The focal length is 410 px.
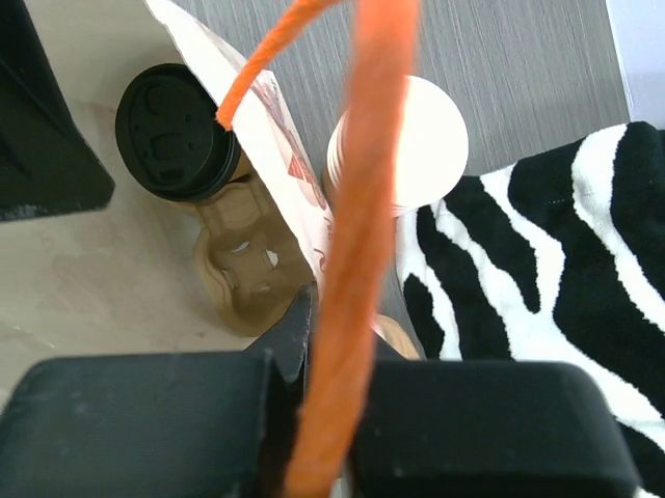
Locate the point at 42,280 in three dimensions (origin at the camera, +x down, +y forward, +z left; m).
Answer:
(0.027, 0.337, 0.244)

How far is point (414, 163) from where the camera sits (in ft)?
0.88

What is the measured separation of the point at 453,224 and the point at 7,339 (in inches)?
15.67

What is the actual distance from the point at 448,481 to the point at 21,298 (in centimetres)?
40.7

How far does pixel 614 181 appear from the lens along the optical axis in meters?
0.30

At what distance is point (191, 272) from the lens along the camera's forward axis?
35.9cm

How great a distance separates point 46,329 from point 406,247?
1.079ft

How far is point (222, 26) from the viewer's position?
0.38 meters

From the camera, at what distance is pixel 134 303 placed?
1.160 feet

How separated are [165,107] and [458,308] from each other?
0.29 m

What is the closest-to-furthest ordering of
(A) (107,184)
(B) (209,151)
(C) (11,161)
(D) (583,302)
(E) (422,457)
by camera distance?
(E) (422,457) → (C) (11,161) → (A) (107,184) → (B) (209,151) → (D) (583,302)

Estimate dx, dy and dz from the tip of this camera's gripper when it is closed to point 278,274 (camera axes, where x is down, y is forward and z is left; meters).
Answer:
(0.005, 0.207, 0.045)

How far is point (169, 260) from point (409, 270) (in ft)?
0.74

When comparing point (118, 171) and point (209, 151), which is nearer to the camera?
point (209, 151)

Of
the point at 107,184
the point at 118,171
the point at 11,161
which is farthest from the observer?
the point at 118,171

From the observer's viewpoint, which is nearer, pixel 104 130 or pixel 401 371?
pixel 401 371

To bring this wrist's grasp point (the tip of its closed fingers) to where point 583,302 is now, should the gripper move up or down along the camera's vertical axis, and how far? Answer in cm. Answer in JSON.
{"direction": "down", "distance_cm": 2.2}

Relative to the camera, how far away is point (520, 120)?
456 mm

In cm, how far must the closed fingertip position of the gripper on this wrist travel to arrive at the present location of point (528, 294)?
24.2

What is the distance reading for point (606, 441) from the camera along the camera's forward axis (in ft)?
0.10

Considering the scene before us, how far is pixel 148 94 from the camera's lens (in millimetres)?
254

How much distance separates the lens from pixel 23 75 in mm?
104

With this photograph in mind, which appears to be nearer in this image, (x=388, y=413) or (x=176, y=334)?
(x=388, y=413)

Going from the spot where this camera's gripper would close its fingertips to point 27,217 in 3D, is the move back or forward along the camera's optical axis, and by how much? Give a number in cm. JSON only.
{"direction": "back", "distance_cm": 4.3}

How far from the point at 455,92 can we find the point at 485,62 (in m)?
0.05

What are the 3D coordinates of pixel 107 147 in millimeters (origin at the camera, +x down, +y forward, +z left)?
(-87, 347, 195)

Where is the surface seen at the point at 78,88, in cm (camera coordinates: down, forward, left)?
(-13.7, 34.4, 21.8)
